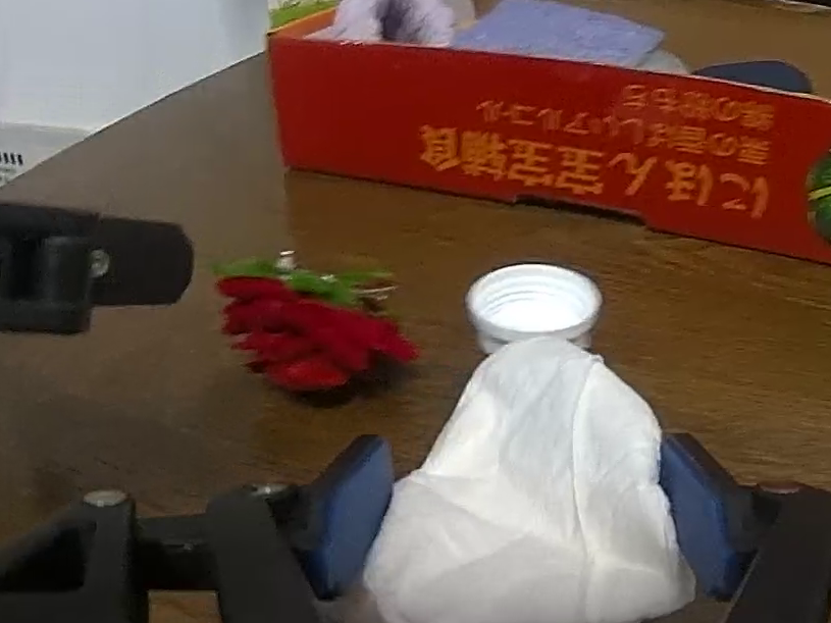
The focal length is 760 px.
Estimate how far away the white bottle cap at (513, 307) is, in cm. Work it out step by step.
Physical size ≈ 4.3 cm
Edge pixels: (466, 311), (601, 301)
Size in pixels = √((601 − 466)² + (311 − 301)²) = 135 px
Depth = focal length × physical size ÷ size in pixels = 760 × 4.3 ÷ 135 = 24.2 cm
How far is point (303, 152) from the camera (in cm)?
36.8
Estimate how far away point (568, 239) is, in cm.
31.5
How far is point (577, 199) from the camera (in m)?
0.325
